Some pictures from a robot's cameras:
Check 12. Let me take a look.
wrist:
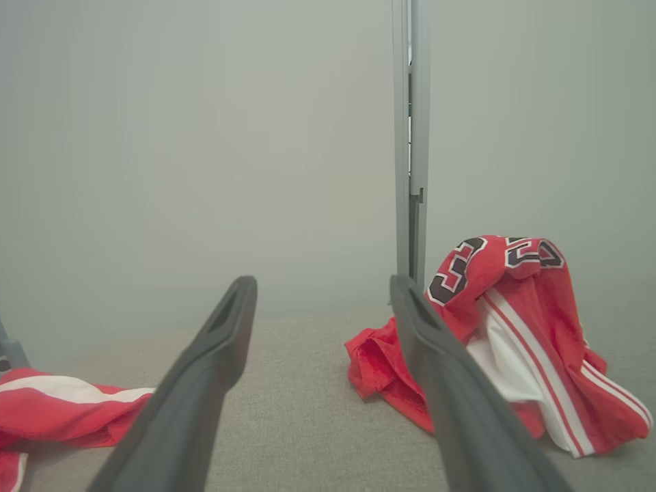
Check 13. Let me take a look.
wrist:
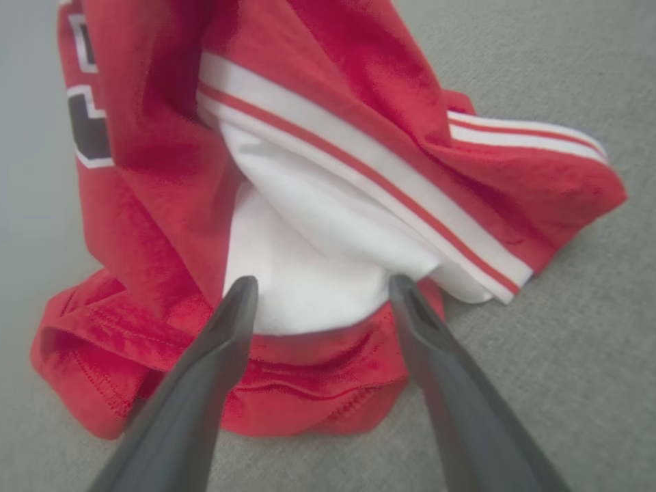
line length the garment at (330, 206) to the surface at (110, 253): 8.0 cm
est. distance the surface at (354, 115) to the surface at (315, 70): 1.8 cm
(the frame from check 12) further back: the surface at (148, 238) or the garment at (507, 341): the surface at (148, 238)
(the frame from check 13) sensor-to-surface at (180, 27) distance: 8.9 cm
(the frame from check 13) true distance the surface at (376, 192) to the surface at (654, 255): 10.3 cm
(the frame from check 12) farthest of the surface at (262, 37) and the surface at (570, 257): the surface at (570, 257)
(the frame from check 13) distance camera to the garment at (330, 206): 10.5 cm
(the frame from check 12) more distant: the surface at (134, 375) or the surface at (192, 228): the surface at (192, 228)
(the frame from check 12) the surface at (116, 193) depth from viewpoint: 69.5 cm
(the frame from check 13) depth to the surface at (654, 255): 11.6 cm
